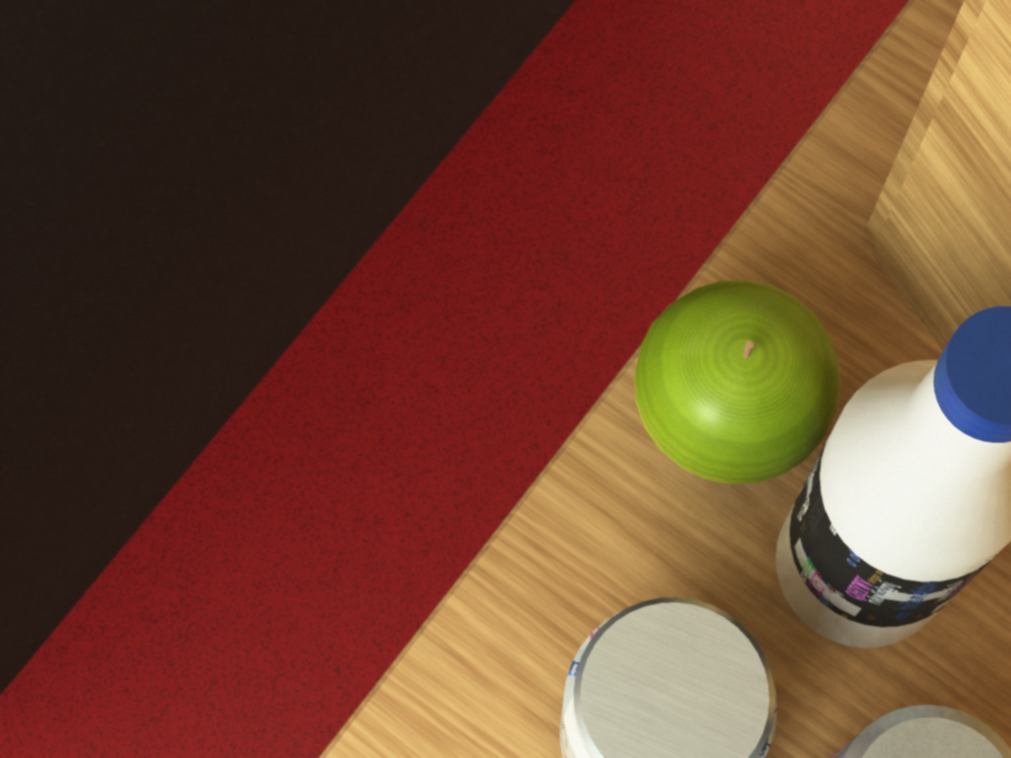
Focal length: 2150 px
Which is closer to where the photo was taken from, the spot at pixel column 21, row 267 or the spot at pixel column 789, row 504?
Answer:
That would be the spot at pixel column 789, row 504.
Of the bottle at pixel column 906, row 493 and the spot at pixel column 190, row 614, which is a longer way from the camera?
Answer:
Farther: the spot at pixel column 190, row 614
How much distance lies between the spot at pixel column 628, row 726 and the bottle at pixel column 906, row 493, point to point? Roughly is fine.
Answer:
It's about 11 cm.
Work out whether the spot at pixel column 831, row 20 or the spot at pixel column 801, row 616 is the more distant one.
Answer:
the spot at pixel column 831, row 20
